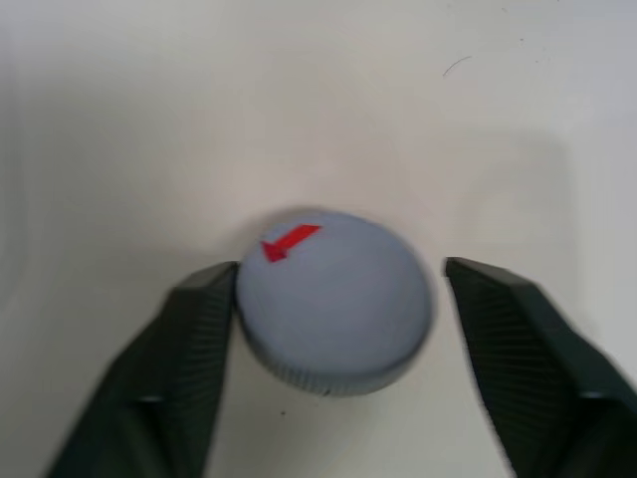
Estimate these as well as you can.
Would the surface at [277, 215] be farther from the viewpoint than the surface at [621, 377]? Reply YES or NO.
YES
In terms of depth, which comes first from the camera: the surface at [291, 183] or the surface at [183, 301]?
the surface at [183, 301]
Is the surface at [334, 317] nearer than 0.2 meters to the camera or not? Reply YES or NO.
YES
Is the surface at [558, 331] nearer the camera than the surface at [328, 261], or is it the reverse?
Looks like the surface at [558, 331].
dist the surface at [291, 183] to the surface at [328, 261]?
I get 0.046 meters.
